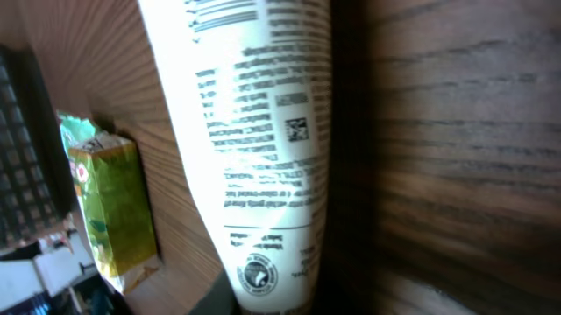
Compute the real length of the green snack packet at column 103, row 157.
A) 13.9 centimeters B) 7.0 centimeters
A
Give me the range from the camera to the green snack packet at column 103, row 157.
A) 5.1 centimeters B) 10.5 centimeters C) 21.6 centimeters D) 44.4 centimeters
C
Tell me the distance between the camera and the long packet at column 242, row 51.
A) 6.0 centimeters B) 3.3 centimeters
A
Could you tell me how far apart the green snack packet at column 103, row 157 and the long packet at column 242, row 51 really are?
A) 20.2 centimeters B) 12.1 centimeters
A
